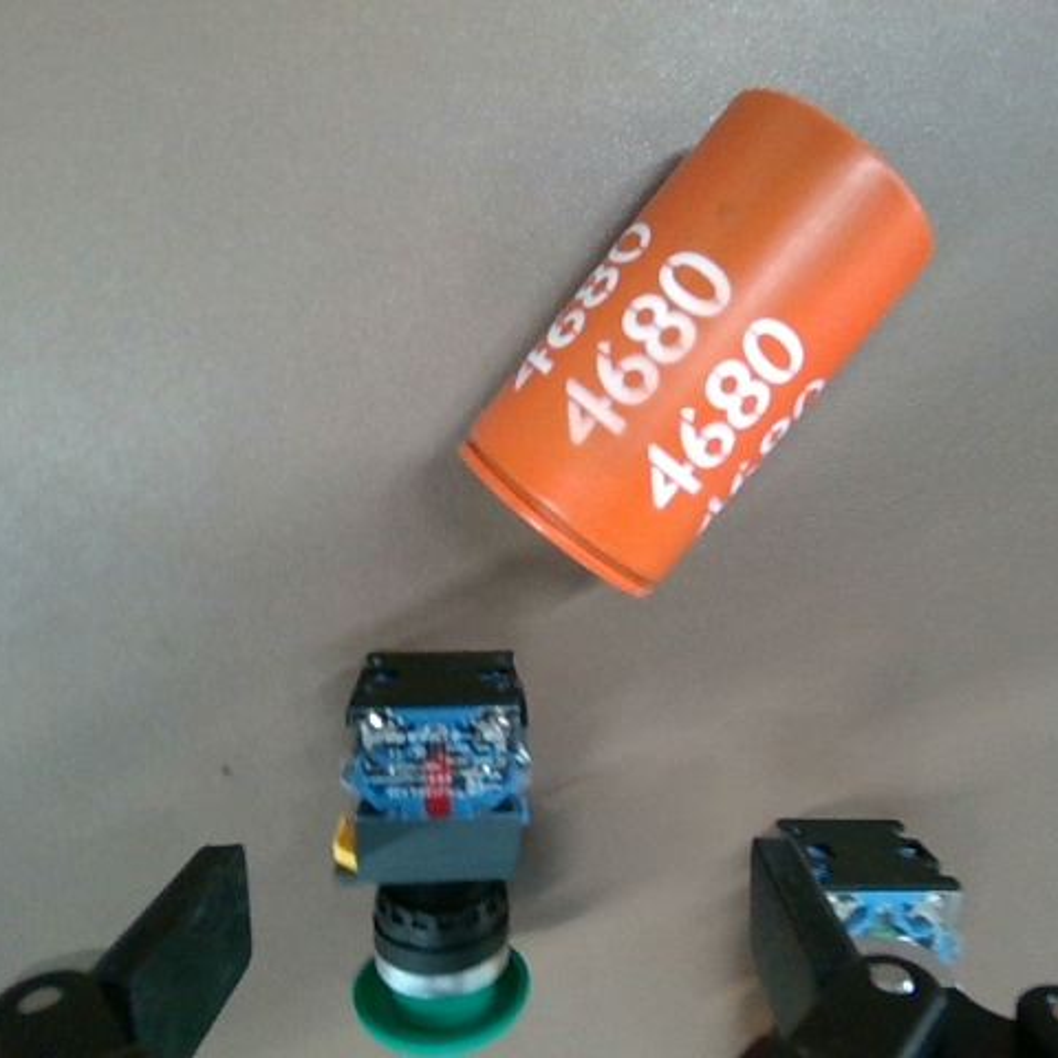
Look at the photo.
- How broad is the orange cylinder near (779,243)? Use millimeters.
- roughly 42 millimeters
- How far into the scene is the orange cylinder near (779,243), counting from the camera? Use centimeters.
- Maybe 13.5 centimeters.
